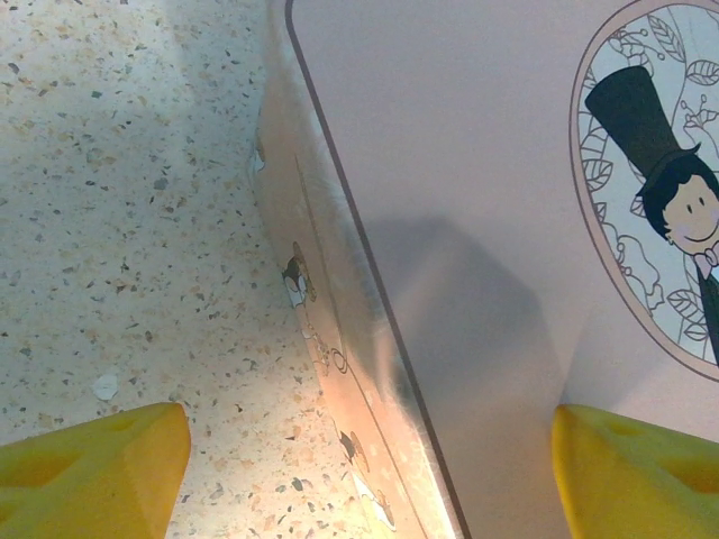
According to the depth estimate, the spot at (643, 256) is 11.9cm from the camera.
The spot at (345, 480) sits 16.0cm from the camera.
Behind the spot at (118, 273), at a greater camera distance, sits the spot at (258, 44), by 3.1cm.
